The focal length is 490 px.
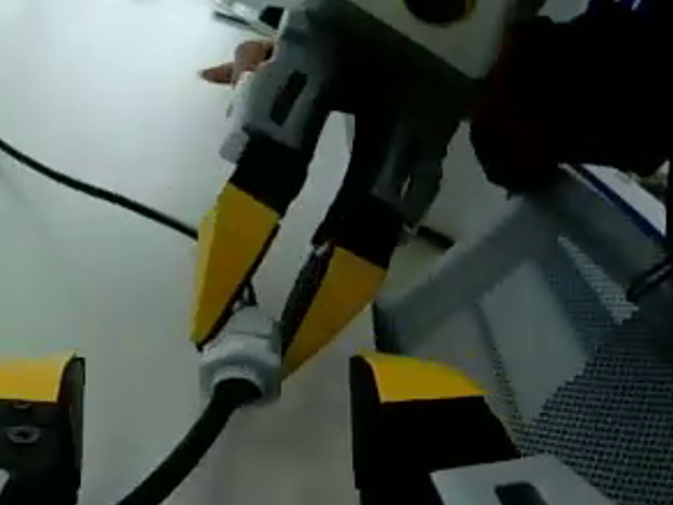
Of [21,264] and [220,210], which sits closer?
[220,210]

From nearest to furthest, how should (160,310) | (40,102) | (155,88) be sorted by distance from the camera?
(160,310) < (40,102) < (155,88)

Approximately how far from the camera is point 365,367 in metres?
0.12

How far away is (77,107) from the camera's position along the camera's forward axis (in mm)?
385

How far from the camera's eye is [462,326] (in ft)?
1.06

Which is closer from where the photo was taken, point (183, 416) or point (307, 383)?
point (183, 416)

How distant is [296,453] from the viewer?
0.23m

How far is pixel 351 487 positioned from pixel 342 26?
0.689 feet

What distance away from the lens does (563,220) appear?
29.8 centimetres

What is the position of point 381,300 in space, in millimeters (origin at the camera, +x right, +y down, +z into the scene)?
(35, 37, 374)

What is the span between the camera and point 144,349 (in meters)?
0.23

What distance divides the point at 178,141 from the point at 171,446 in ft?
1.05

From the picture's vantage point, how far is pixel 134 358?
0.716 feet

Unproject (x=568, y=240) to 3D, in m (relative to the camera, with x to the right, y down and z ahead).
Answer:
(0.150, 0.000, 0.292)

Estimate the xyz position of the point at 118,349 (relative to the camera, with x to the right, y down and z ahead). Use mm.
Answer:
(-101, 51, 217)

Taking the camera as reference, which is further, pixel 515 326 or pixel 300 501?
pixel 515 326

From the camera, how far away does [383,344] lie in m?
0.36

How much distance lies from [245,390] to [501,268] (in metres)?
0.23

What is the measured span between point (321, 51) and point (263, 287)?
7.08 inches

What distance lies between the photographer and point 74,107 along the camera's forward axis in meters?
0.38

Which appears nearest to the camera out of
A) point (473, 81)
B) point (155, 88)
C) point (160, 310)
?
point (473, 81)

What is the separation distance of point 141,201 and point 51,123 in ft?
0.38

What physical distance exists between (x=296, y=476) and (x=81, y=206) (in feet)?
0.69
